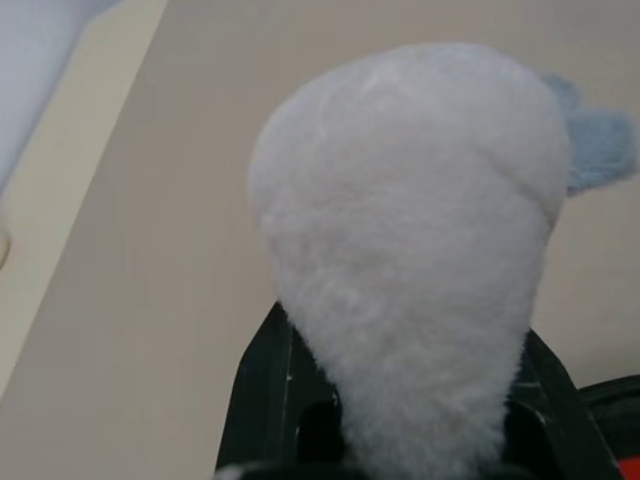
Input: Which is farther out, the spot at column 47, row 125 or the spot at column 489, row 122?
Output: The spot at column 47, row 125
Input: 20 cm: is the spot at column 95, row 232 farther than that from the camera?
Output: Yes
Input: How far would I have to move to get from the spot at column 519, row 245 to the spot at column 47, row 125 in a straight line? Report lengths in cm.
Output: Approximately 66 cm
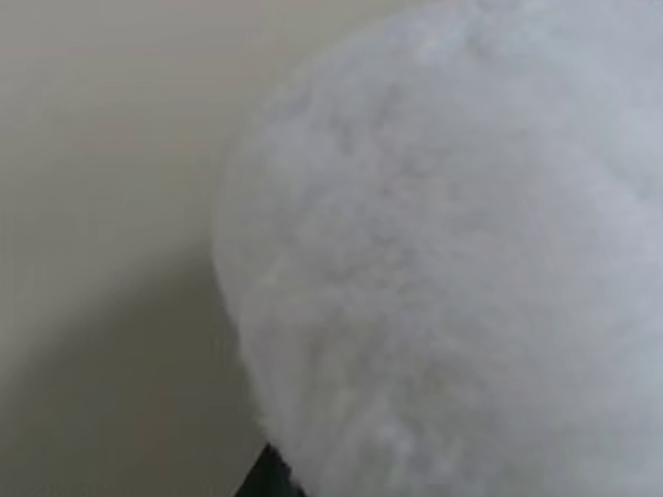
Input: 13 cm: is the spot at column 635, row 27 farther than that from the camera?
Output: No
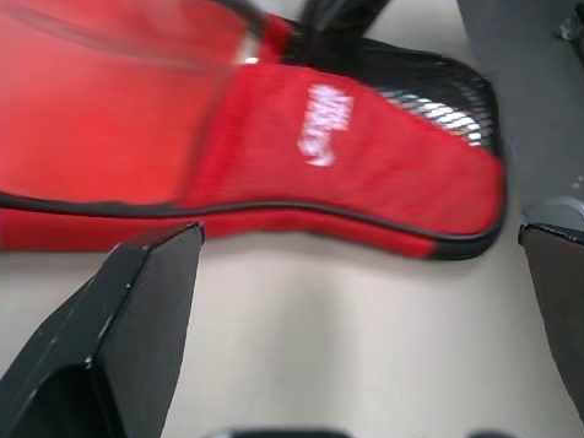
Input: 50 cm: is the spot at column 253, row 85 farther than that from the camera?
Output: No
